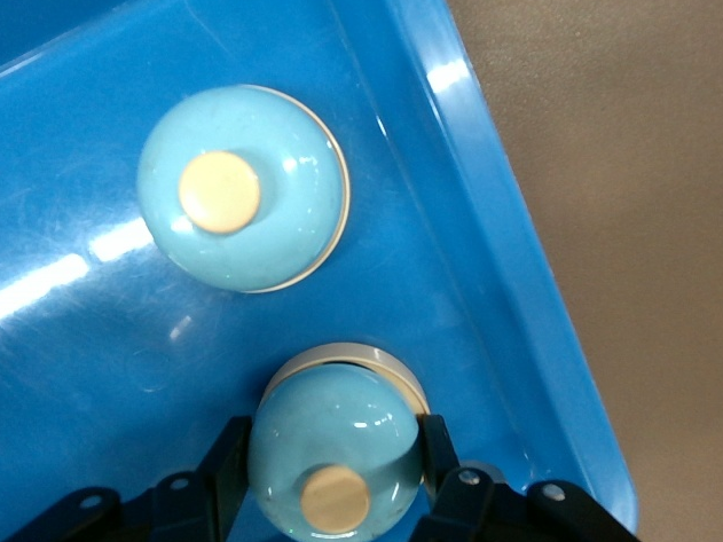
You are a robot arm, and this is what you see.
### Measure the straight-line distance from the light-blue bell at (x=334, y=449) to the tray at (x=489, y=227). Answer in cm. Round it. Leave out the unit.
8

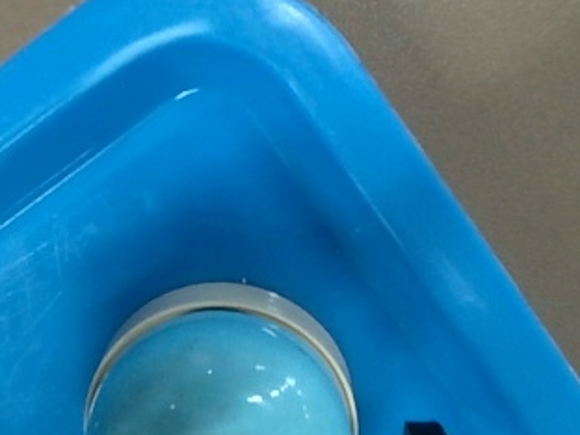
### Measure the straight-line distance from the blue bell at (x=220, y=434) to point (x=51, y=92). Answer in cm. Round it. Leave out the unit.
7

